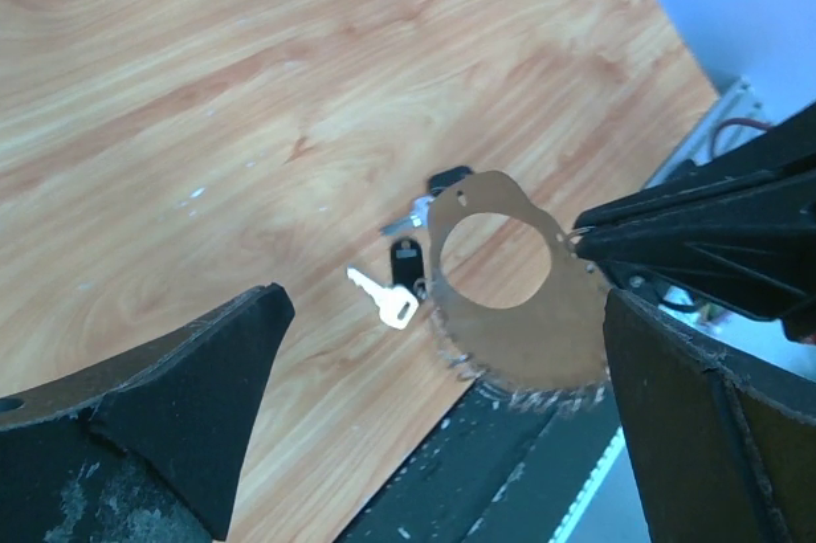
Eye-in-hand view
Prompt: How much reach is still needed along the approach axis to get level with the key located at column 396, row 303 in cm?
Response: 12.7 cm

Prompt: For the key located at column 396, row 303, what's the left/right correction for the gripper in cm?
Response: left by 3.1 cm

